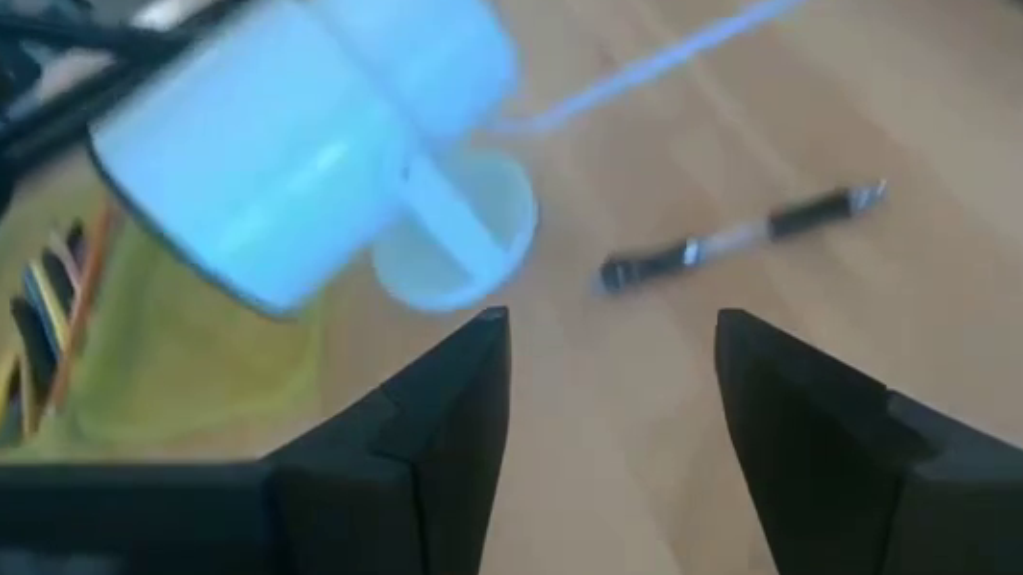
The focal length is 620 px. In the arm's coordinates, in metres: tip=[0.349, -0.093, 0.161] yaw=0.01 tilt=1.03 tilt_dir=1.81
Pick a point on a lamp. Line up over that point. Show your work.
Lamp: pixel (279, 154)
Spot straight below the gripper: (741, 528)
Error right in the image: about -0.132 m
Error up in the image: about 0.110 m
Image right, in the arm's axes = (cos(yaw), sin(yaw)) = (cos(0.01), sin(0.01)) = (1.000, 0.010)
Image up, in the arm's axes = (-sin(yaw), cos(yaw)) = (-0.010, 1.000)
Move = error right * image right + error up * image up = -0.132 * (1.000, 0.010) + 0.110 * (-0.010, 1.000) = (-0.133, 0.109) m
Goal = tip + move = (0.349, -0.093) + (-0.133, 0.109) = (0.216, 0.016) m
Distance to move = sqrt((-0.133)^2 + 0.109^2) = 0.172 m
Lined up already (within 0.02 m)? 0.172 >= 0.02, so no
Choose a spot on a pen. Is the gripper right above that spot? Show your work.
Pen: pixel (629, 268)
Spot straight below the gripper: (741, 528)
Error right in the image: about -0.034 m
Error up in the image: about 0.120 m
Image right, in the arm's axes = (cos(yaw), sin(yaw)) = (cos(0.01), sin(0.01)) = (1.000, 0.010)
Image up, in the arm's axes = (-sin(yaw), cos(yaw)) = (-0.010, 1.000)
Move = error right * image right + error up * image up = -0.034 * (1.000, 0.010) + 0.120 * (-0.010, 1.000) = (-0.035, 0.120) m
Goal = tip + move = (0.349, -0.093) + (-0.035, 0.120) = (0.314, 0.027) m
Distance to move = sqrt((-0.035)^2 + 0.120^2) = 0.125 m
Lined up (within 0.02 m)? 0.125 >= 0.02, so no
